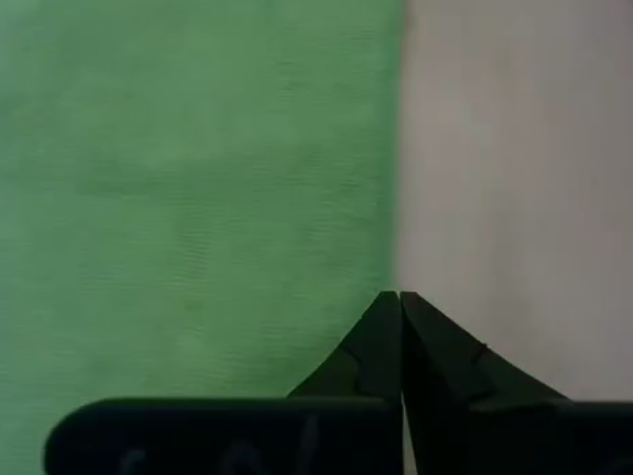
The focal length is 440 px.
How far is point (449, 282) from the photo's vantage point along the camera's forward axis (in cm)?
11.7

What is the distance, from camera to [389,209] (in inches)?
5.07

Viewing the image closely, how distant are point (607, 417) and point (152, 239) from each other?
0.13 metres

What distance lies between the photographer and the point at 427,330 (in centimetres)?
8.0

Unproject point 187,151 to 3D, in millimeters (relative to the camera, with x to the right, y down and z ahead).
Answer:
(-41, -28, 146)

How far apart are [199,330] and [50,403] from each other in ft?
0.14

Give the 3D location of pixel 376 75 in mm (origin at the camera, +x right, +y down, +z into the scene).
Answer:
(21, -56, 150)

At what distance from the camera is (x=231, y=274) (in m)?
0.13

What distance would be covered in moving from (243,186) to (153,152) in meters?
0.03

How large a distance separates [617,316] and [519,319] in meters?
0.03

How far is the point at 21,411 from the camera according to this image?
120mm

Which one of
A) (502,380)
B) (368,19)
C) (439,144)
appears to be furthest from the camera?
(368,19)

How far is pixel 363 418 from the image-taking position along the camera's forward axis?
0.03 meters

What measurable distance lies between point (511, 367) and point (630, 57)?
134mm

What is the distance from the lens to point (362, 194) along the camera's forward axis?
0.433 ft

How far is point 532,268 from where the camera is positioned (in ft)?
0.38

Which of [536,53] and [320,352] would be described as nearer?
[320,352]

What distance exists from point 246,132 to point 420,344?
0.318ft

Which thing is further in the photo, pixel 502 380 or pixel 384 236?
pixel 384 236

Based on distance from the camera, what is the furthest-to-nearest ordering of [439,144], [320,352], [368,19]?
[368,19] > [439,144] > [320,352]

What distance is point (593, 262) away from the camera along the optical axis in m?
0.11

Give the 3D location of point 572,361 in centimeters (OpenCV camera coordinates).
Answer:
(6.5, 3.1, 10.4)

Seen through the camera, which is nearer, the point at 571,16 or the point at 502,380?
the point at 502,380
